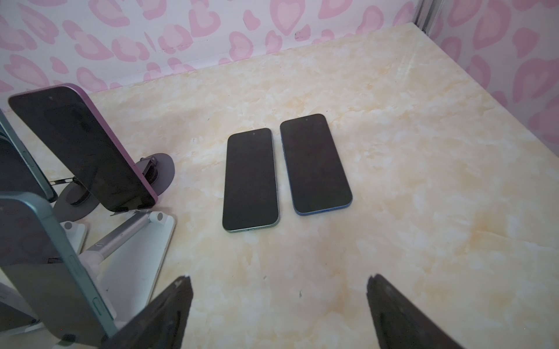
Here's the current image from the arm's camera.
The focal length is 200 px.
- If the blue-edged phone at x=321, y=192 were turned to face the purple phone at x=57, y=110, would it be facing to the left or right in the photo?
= left
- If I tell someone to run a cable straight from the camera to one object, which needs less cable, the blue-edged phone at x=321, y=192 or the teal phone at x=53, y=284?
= the teal phone
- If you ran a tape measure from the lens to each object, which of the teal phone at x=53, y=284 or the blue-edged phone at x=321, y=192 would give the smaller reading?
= the teal phone
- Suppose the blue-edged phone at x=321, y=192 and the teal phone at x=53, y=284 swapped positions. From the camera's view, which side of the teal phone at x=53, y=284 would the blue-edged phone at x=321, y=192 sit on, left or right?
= left
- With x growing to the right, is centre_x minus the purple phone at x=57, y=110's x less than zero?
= no
